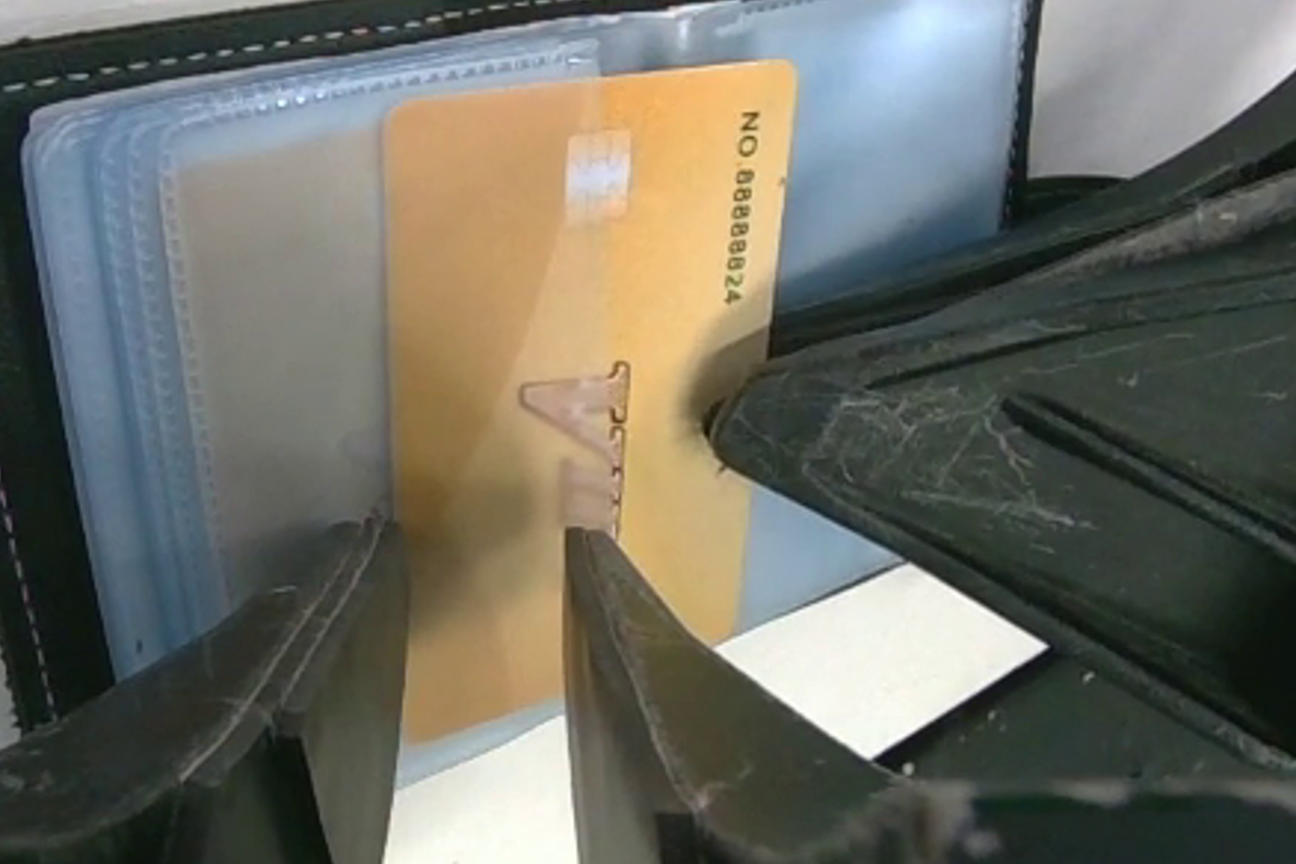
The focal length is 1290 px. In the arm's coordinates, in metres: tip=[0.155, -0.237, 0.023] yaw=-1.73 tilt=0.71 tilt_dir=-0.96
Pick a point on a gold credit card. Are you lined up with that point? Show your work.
Gold credit card: at (578, 190)
Going straight down, the gripper lands at: (438, 516)
Offset right in the image ≈ 0.017 m
Offset up in the image ≈ 0.038 m
Image right, in the arm's axes = (cos(yaw), sin(yaw)) = (cos(-1.73), sin(-1.73)) = (-0.159, -0.987)
Image up, in the arm's axes = (-sin(yaw), cos(yaw)) = (0.987, -0.159)
Move = offset right × image right + offset up × image up = 0.017 × (-0.159, -0.987) + 0.038 × (0.987, -0.159) = (0.035, -0.023) m
Goal = tip + move = (0.155, -0.237) + (0.035, -0.023) = (0.190, -0.260) m
Distance to move = √(0.035² + (-0.023)²) = 0.042 m
Lined up (within 0.02 m)? 0.042 ≥ 0.02, so no
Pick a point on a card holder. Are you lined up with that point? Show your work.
Card holder: at (161, 87)
Going straight down, the gripper lands at: (438, 516)
Offset right in the image ≈ -0.028 m
Offset up in the image ≈ 0.053 m
Image right, in the arm's axes = (cos(yaw), sin(yaw)) = (cos(-1.73), sin(-1.73)) = (-0.159, -0.987)
Image up, in the arm's axes = (-sin(yaw), cos(yaw)) = (0.987, -0.159)
Move = offset right × image right + offset up × image up = -0.028 × (-0.159, -0.987) + 0.053 × (0.987, -0.159) = (0.057, 0.019) m
Goal = tip + move = (0.155, -0.237) + (0.057, 0.019) = (0.212, -0.218) m
Distance to move = √(0.057² + 0.019²) = 0.060 m
Lined up (within 0.02 m)? 0.060 ≥ 0.02, so no
